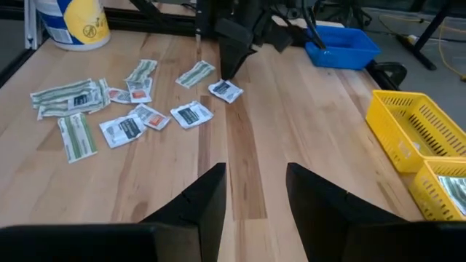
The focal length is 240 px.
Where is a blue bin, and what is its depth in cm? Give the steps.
Pixel: (352, 50)
Edges: (306, 44), (380, 51)
Size in the image = sqrt((380 - 306)^2 + (51 - 44)^2) = 74 px
Actual size: about 16.5 cm
Distance from the camera = focal length * actual size / size in the image = 240 * 16.5 / 74 = 53.5 cm
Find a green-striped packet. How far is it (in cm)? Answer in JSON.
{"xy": [78, 140], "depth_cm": 32.4}
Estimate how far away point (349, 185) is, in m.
0.34
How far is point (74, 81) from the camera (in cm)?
40.5
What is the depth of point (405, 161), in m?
0.35
